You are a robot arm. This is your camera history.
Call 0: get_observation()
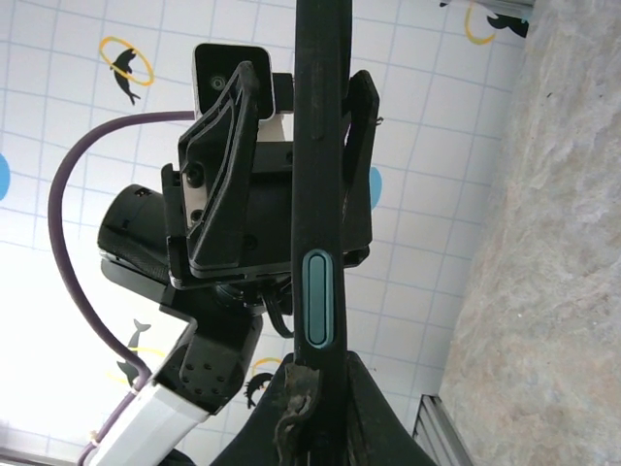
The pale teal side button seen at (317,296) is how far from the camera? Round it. 7 centimeters
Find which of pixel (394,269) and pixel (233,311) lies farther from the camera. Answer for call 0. pixel (394,269)
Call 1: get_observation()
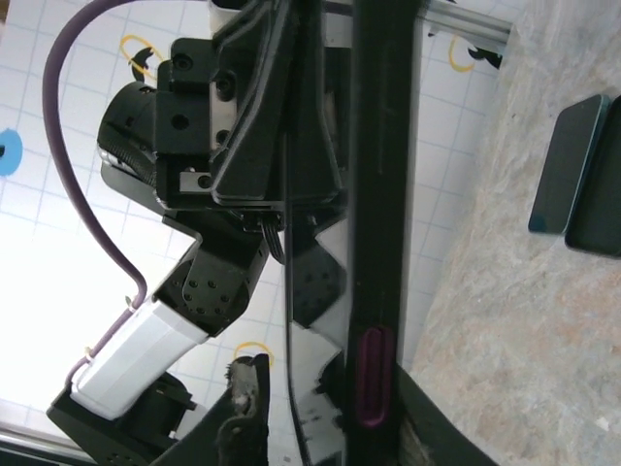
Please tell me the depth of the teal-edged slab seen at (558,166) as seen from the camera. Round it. 41 centimeters
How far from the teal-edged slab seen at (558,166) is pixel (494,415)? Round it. 28 centimeters
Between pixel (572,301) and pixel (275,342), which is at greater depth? pixel (275,342)
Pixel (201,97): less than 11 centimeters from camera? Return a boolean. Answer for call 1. false
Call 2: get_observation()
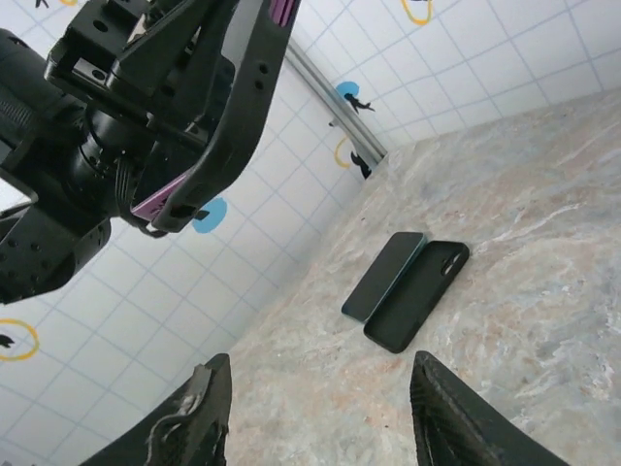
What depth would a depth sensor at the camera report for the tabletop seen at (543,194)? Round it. 41 centimeters
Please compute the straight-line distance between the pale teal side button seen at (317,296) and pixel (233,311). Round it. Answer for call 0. 21 centimeters
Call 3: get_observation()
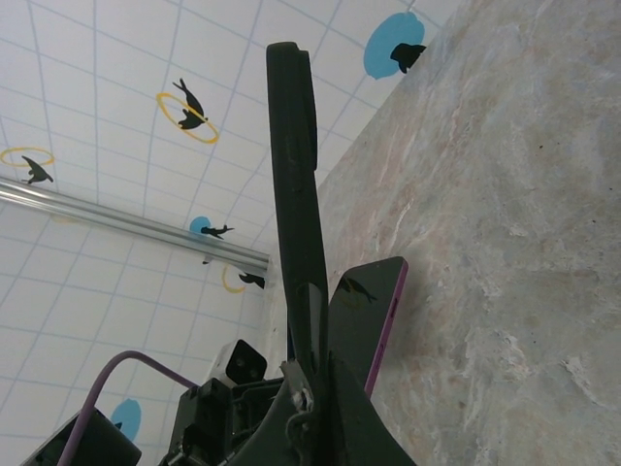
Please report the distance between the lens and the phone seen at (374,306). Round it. 32 centimeters
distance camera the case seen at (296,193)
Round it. 9 centimeters
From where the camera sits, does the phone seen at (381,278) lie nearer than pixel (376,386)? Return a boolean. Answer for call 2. false
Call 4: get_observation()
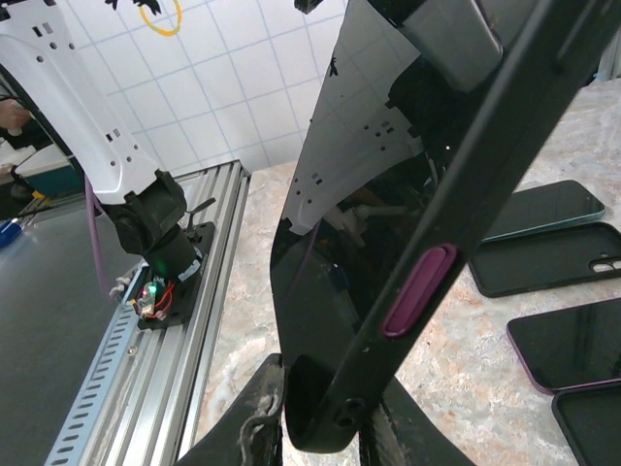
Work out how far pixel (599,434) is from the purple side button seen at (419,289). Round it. 30 centimeters
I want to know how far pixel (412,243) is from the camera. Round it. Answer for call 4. 6 centimeters
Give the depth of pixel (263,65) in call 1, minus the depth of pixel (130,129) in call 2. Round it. -10 centimeters
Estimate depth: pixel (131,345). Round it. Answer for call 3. 71 centimeters
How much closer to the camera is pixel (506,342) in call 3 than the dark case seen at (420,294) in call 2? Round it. 21 centimeters
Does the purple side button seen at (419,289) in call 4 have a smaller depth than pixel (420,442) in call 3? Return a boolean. true
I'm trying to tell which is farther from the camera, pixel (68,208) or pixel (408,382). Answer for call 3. pixel (68,208)
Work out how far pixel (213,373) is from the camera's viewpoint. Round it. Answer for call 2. 8 centimeters
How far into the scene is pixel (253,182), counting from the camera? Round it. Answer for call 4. 70 centimeters
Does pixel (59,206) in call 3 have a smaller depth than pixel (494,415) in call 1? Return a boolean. false
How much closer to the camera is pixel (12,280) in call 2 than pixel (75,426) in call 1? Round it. 11 centimeters
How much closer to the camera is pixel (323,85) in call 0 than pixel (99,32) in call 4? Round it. 55 centimeters
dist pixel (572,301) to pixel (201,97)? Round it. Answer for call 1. 36 centimeters
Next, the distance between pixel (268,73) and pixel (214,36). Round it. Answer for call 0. 54 centimeters
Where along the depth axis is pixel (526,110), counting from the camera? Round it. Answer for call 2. 58 centimeters
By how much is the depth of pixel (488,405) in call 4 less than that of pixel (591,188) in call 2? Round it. 7 centimeters
